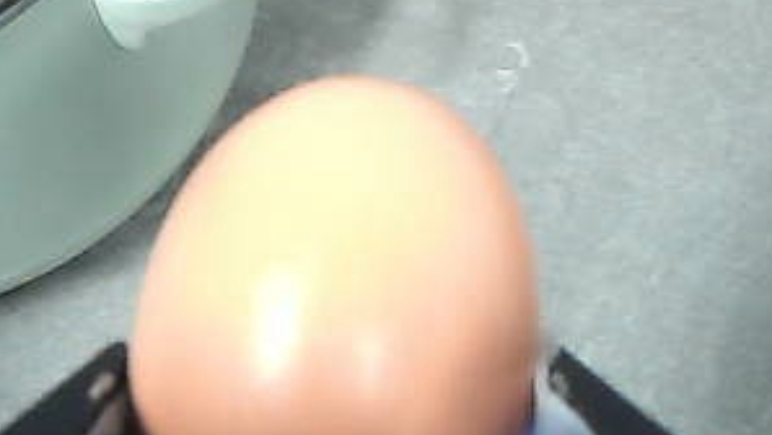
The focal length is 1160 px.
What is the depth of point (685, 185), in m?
0.391
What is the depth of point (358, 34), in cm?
43.3
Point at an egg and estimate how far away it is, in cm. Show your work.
Pixel: (338, 332)
Edge pixels: (130, 359), (534, 359)
Size in the image = 534 − 130 = 404 px
Actual size ≈ 3.9 cm
Depth = focal length × actual size / size in the image = 1160 × 3.9 / 404 = 11.2 cm
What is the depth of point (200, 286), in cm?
10.9
